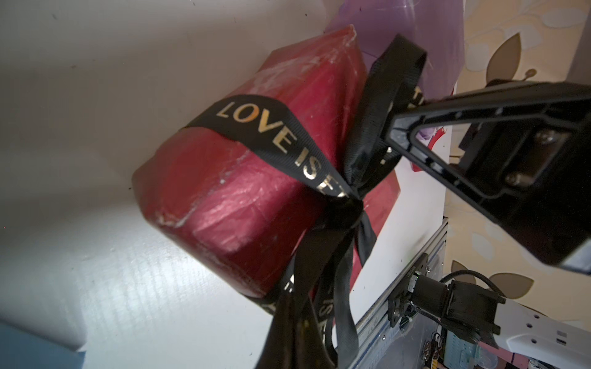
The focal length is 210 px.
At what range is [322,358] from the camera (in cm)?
5.9

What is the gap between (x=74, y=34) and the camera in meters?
0.096

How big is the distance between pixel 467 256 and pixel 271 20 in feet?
2.647

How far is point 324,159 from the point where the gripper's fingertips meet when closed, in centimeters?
6.3

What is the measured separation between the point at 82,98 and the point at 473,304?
0.558 m

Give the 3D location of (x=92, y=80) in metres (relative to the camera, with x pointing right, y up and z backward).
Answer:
(-0.100, 0.048, -0.101)

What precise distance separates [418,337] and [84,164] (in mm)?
771

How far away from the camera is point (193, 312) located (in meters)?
0.150

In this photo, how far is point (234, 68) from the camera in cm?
14.6

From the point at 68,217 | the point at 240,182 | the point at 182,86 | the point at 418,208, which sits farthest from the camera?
the point at 418,208

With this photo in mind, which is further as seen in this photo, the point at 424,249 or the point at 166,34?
the point at 424,249

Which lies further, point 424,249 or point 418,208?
point 424,249

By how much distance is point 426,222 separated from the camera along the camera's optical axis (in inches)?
19.45

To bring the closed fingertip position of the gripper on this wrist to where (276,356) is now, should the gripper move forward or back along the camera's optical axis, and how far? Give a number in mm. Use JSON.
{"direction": "back", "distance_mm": 36}

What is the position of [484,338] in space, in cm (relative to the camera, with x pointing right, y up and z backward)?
(32.4, -24.6, -35.0)

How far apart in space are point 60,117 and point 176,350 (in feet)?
0.498

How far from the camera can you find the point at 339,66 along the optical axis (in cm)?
11.5

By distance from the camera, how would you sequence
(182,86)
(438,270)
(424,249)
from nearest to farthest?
(182,86)
(424,249)
(438,270)

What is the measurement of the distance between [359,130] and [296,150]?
0.134 ft

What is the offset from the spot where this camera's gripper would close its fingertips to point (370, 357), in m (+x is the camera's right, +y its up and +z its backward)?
(0.136, -0.242, -0.276)

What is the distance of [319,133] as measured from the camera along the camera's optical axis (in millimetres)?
107

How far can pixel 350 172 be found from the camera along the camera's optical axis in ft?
0.378

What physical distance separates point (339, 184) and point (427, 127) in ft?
0.162

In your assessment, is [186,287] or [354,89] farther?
[186,287]

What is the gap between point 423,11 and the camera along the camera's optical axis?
0.160 m

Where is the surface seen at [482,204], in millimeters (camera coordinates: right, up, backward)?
(98, -10, -107)

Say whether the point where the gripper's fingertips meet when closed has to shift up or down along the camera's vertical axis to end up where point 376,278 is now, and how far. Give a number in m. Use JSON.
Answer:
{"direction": "down", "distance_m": 0.102}
